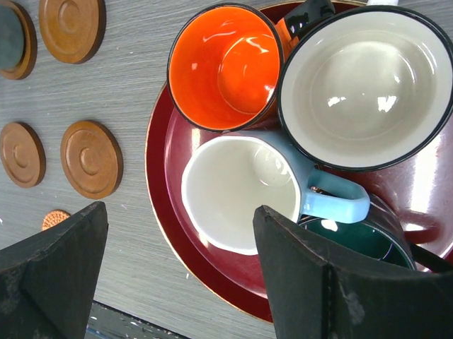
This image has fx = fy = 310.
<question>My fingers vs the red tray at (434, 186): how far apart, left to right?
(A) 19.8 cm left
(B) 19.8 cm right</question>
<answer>(B) 19.8 cm right</answer>
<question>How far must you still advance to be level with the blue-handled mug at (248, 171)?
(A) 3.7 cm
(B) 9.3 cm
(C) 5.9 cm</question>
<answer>(B) 9.3 cm</answer>
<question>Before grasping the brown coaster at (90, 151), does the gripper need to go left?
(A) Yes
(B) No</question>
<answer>(A) Yes</answer>
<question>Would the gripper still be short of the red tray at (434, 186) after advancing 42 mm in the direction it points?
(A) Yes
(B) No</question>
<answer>(A) Yes</answer>
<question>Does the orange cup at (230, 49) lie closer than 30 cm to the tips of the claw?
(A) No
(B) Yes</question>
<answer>(B) Yes</answer>
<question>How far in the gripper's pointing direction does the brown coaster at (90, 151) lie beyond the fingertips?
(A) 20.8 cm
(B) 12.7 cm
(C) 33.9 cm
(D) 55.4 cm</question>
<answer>(A) 20.8 cm</answer>
